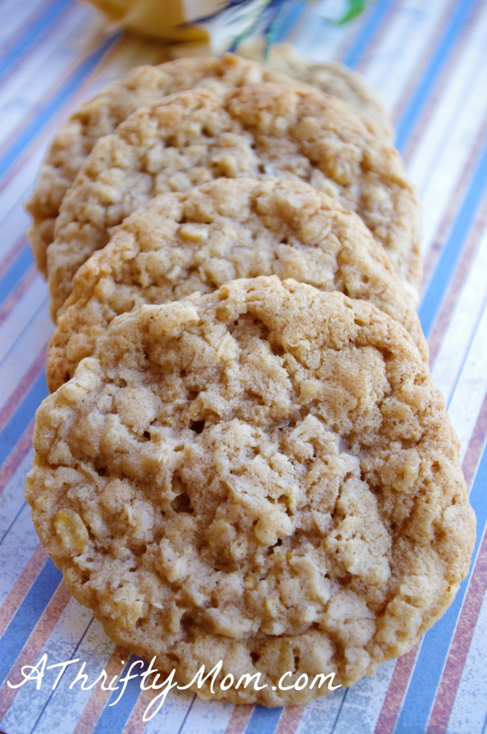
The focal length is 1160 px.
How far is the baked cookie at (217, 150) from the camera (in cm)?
26.0
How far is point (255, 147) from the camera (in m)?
0.253
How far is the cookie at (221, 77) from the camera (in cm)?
27.5
